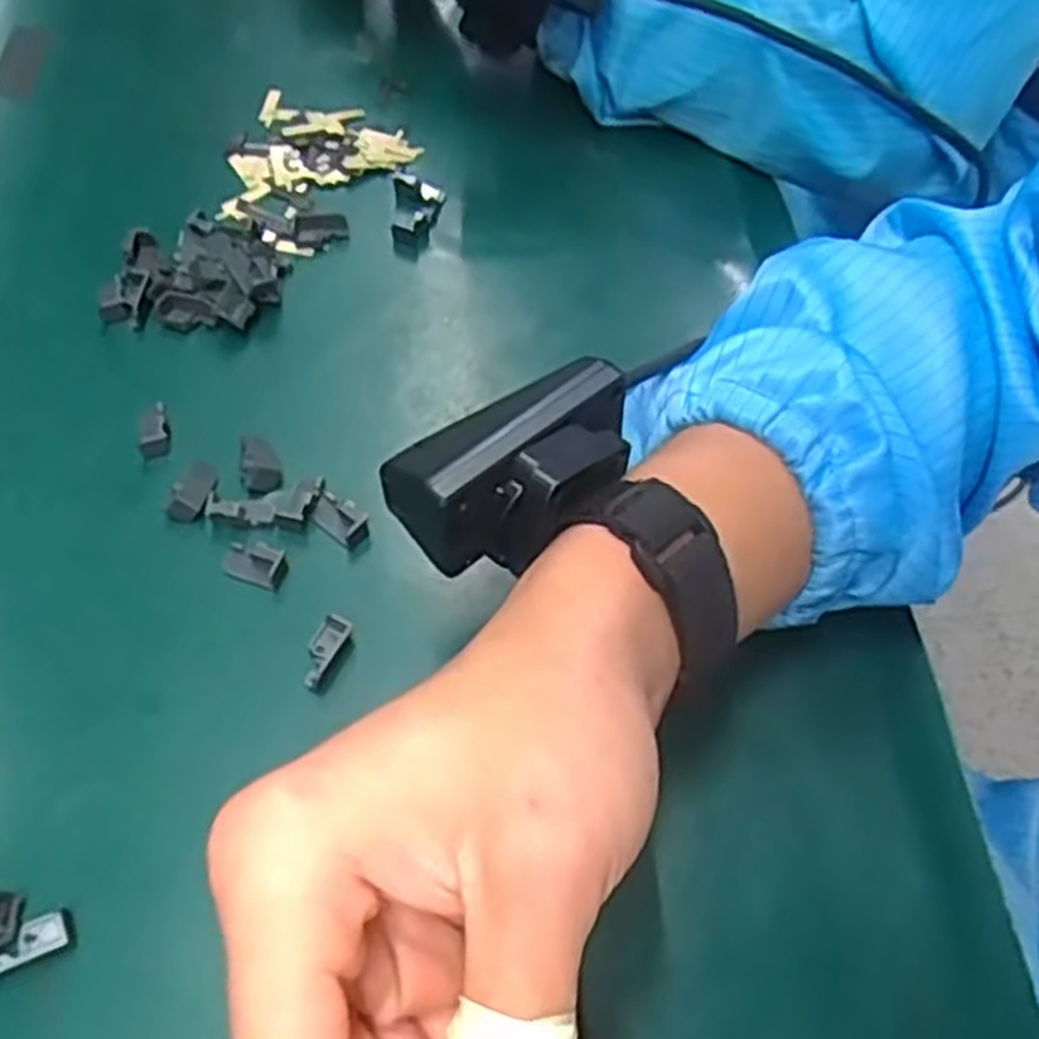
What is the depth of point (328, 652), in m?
0.307
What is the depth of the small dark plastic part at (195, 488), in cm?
33.8
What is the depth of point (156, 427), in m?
0.349
